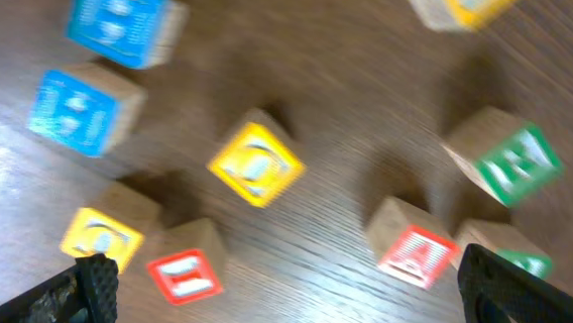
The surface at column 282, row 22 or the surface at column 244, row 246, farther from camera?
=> The surface at column 244, row 246
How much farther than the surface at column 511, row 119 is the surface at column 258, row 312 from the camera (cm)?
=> About 6.6 cm
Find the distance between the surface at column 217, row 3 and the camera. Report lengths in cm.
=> About 14.8 cm
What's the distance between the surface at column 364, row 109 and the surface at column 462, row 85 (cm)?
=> About 5.0 cm
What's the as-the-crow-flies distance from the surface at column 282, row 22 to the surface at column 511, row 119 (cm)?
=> About 11.5 cm
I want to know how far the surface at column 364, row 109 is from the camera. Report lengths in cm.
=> About 17.0 cm
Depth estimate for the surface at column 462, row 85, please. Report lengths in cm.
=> About 16.7 cm
